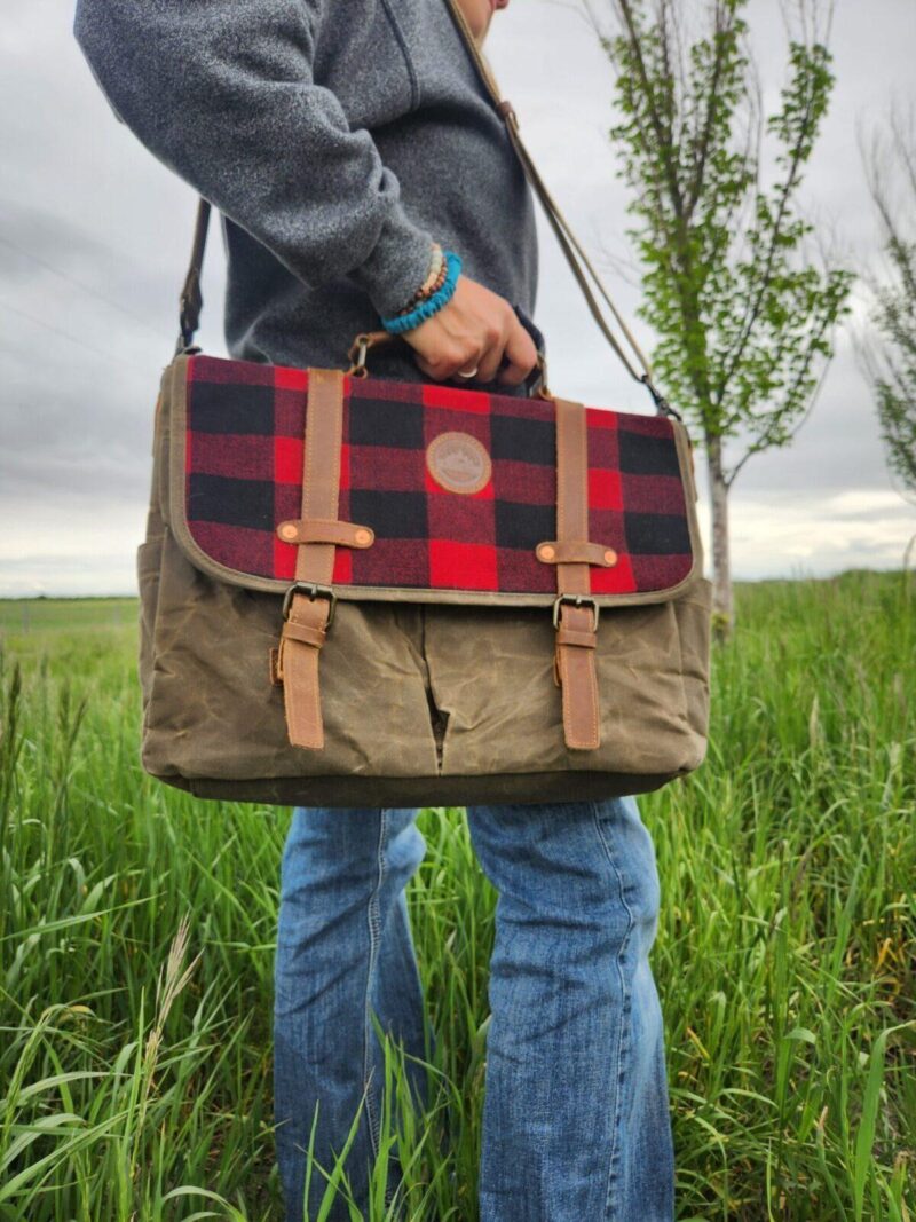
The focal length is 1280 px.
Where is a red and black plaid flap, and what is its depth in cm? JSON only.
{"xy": [408, 495], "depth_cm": 92.4}
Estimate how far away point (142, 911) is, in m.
1.344
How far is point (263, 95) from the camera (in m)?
0.859
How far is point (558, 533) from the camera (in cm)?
94.9
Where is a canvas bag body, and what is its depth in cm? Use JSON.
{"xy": [401, 672], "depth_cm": 88.7}
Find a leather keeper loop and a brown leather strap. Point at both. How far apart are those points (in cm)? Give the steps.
Leather keeper loop: at (326, 531), depth ≈ 89.4 cm
Brown leather strap: at (313, 560), depth ≈ 88.8 cm
Gap in the image plane ≈ 2.2 cm
Depth gap = 89.4 − 88.8 = 0.6 cm
Straight-line distance = √(gap in the image plane² + depth gap²) = √(2.2² + 0.6²) = 2.3 cm
